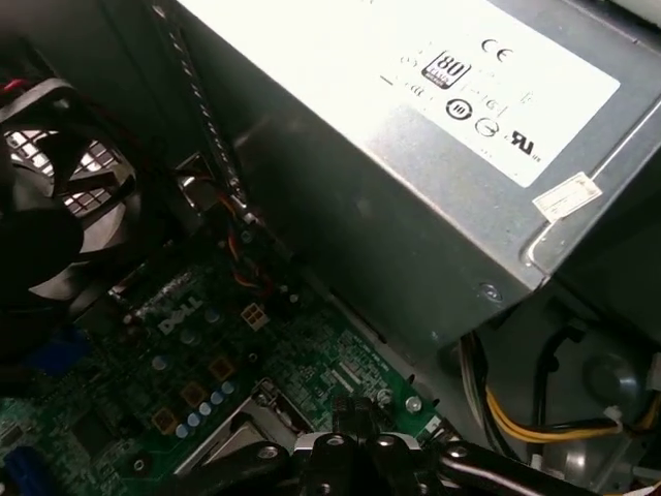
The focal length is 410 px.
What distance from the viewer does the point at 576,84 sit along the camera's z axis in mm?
103

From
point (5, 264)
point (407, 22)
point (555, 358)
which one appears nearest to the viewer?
point (407, 22)

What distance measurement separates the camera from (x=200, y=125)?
19.1cm

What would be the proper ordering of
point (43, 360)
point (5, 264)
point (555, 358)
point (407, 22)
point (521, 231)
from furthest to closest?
point (555, 358) > point (43, 360) > point (5, 264) > point (407, 22) > point (521, 231)

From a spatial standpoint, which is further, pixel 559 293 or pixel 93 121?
pixel 559 293

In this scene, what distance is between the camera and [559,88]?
0.336ft

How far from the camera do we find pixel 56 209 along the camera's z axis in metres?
0.14

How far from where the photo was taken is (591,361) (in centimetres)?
22.5

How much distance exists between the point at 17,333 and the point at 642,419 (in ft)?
0.95

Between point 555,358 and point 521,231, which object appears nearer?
point 521,231

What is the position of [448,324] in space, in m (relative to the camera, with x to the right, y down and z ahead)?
(0.039, 0.024, 0.135)

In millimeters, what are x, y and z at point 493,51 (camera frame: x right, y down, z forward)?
(43, -53, 107)

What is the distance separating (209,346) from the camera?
22.0 centimetres

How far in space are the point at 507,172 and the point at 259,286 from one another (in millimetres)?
163

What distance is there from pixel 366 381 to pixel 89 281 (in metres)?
0.14

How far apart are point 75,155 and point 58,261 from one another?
41 millimetres

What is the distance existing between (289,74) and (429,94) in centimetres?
3.6

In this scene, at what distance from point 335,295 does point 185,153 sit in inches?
4.33

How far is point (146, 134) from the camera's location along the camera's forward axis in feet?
0.59

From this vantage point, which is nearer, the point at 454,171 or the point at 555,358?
the point at 454,171

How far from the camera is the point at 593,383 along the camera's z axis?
221 millimetres

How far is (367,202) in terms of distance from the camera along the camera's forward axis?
0.383 ft

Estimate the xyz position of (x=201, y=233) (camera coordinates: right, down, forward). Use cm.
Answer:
(-7.0, -1.1, 22.3)
